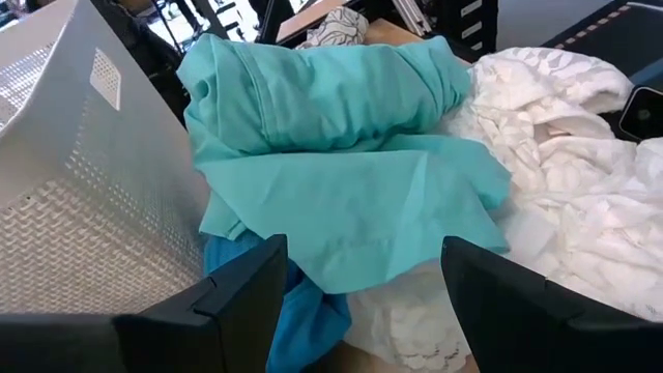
fingertips—the teal garment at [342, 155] distance? Roughly is fine.
Answer:
11 cm, roughly.
